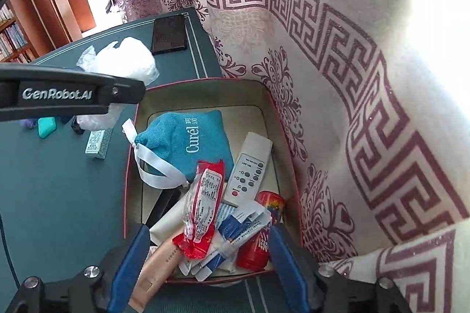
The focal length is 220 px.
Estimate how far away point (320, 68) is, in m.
0.137
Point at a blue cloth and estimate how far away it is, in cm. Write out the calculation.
Position in the image: (181, 139)
Edge pixels: (182, 113), (185, 175)
Size in the image = √((185 - 182)² + (175 - 113)²) = 62 px
Physical size ≈ 7.5 cm
Depth = focal length · physical size / size in the image = 220 · 7.5 / 62 = 26.6 cm
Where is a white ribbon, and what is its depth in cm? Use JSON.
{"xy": [173, 178], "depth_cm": 23.7}
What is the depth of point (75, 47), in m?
0.468
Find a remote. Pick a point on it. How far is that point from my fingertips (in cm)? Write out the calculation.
Where the fingertips would meet: pixel (211, 230), depth ≈ 12.9 cm
Remote: pixel (244, 182), depth ≈ 25.9 cm
Forward = object depth - fingertip depth = 25.9 - 12.9 = 13.0 cm
Right of the fingertips ≈ 4.0 cm
Down from the fingertips ≈ -2.1 cm
Distance = √(forward² + right² + down²) = √(13.0² + 4.0² + (-2.1)²) = 13.8 cm
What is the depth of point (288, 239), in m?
0.101
